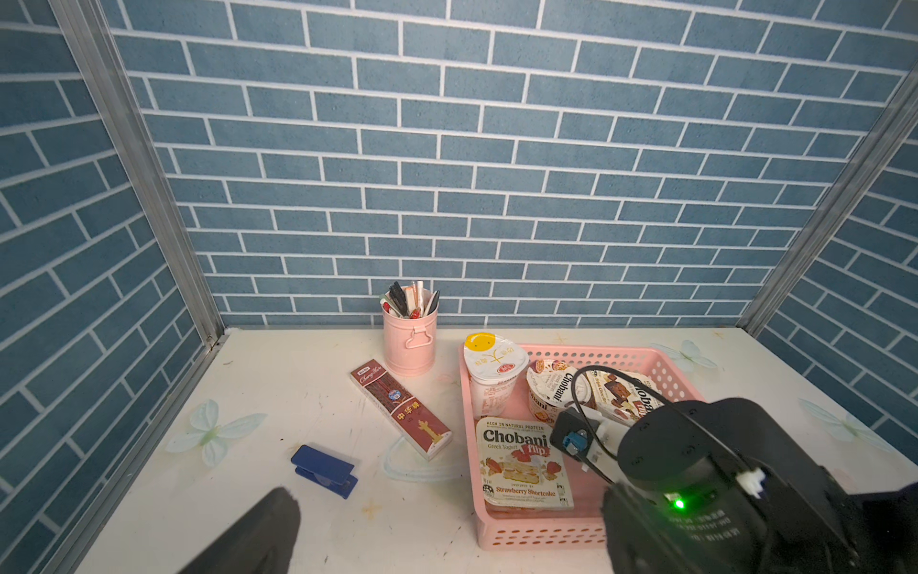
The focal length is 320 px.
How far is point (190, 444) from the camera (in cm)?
43.2
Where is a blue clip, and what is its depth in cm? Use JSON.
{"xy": [320, 467], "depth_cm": 39.3}
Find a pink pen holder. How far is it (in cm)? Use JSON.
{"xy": [409, 336], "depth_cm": 51.2}
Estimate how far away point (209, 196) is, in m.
0.53
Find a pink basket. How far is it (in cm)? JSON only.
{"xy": [572, 529], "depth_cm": 32.8}
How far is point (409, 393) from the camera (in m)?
0.51
